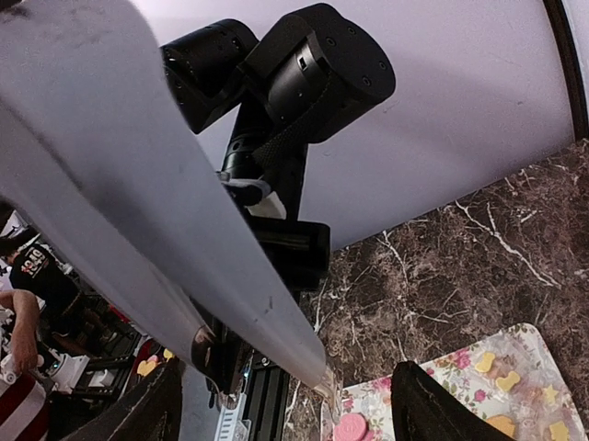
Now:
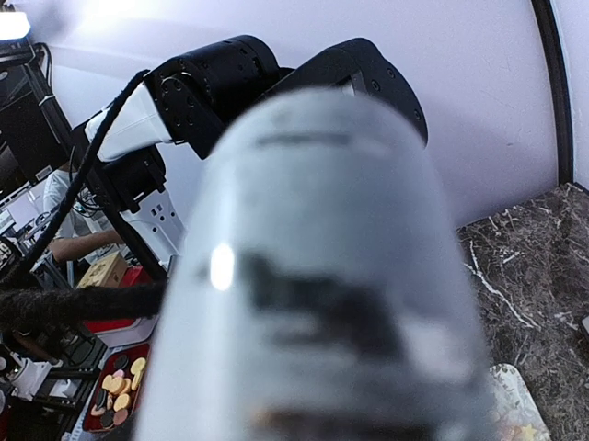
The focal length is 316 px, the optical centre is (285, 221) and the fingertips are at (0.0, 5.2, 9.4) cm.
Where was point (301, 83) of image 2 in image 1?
[263, 51]
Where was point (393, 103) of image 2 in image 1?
[353, 57]
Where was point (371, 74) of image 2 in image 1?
[326, 32]
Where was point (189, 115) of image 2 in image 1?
[179, 95]
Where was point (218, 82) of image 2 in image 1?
[200, 63]
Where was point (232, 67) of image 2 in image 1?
[213, 48]
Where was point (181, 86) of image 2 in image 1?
[169, 71]
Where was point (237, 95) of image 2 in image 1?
[220, 72]
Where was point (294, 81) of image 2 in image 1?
[258, 50]
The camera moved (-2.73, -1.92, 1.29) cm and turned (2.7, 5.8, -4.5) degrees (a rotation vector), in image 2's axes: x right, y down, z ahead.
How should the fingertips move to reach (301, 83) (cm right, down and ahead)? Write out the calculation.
Same point in image 1: (263, 51)
Lens distortion: significant, but it mostly cancels in the depth
With the camera's turn undone = (263, 51) rotated by (-2.7, -5.8, 4.5) degrees = (244, 66)
Disparity in x = 244 - 301 = -57 px
Pixels from centre = 244 - 285 = -41 px
Depth = (focal length × move right - pixels from centre × move ahead) / disparity = (316 × (-2.73) - (-41) × 1.29) / (-57) = (-862.68 - (-52.89)) / (-57) = -809.79 / (-57) = 14.2 cm
Right of the camera ≈ 0.8 cm
Down from the camera ≈ -6.7 cm
Offset = (right, down, depth) - fingertips = (0.8, -6.7, 14.2) - (0.0, 5.2, 9.4) = (0.8, -11.9, 4.8) cm
Between the fingers? no
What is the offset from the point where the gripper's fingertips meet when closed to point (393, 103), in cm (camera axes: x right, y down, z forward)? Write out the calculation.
Same point in image 1: (353, 57)
Lens distortion: significant, but it mostly cancels in the depth
With the camera's turn undone = (353, 57) rotated by (-2.7, -5.8, 4.5) degrees = (331, 83)
Disparity in x = 331 - 393 = -62 px
Pixels from centre = 331 - 285 = 46 px
Depth = (focal length × move right - pixels from centre × move ahead) / disparity = (316 × (-2.73) - 46 × 1.29) / (-62) = (-862.68 - 59.34) / (-62) = -922.02 / (-62) = 14.9 cm
Right of the camera ≈ 5.6 cm
Down from the camera ≈ -6.1 cm
Offset = (right, down, depth) - fingertips = (5.6, -6.1, 14.9) - (0.0, 5.2, 9.4) = (5.6, -11.3, 5.5) cm
Between the fingers? no
